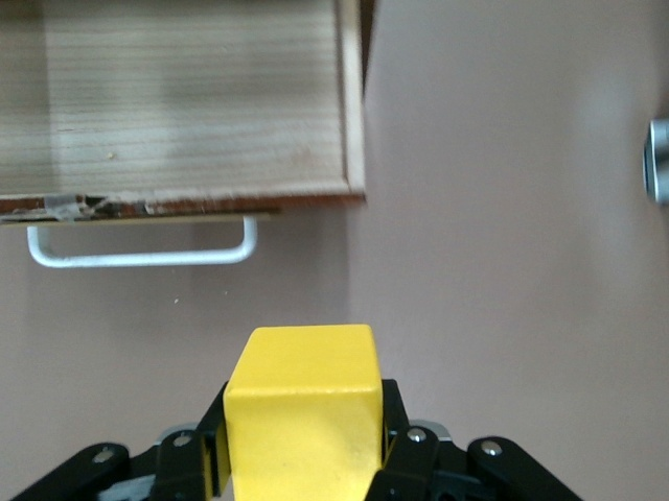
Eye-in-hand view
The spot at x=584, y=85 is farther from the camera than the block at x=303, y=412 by 31 cm.
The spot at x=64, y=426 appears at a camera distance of 43 cm.
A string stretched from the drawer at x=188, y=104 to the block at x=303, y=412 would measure 28 cm.
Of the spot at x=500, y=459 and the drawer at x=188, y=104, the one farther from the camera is the drawer at x=188, y=104.
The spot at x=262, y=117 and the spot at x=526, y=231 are 30 cm apart.
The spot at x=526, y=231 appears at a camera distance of 43 cm.
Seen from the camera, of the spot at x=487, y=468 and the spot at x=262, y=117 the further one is the spot at x=262, y=117.
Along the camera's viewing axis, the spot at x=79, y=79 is 32 cm out.
